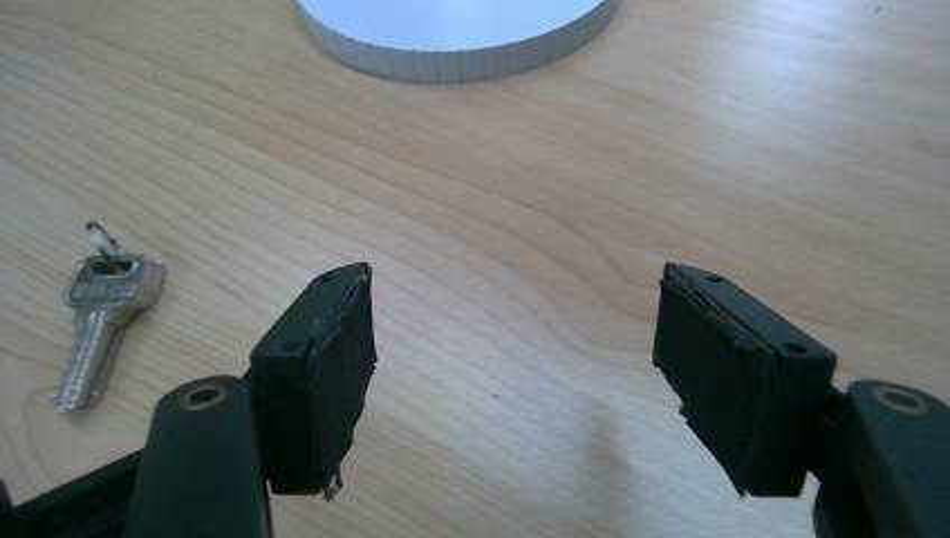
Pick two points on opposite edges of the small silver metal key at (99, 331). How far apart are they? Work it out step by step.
Real size ≈ 5.0 cm
Opposite edges: (74, 409), (125, 253)
Size in the image = √((125 − 74)² + (409 − 253)²) = 164 px
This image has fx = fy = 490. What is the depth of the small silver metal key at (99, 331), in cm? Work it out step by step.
Distance from the camera = focal length × real size ÷ size in the image = 490 × 5.0 ÷ 164 = 14.9 cm
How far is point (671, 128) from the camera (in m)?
0.19
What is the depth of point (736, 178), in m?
0.18
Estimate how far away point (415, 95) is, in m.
0.21
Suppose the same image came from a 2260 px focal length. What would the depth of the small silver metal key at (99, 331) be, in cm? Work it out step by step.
Distance from the camera = focal length × real size ÷ size in the image = 2260 × 5.0 ÷ 164 = 68.9 cm
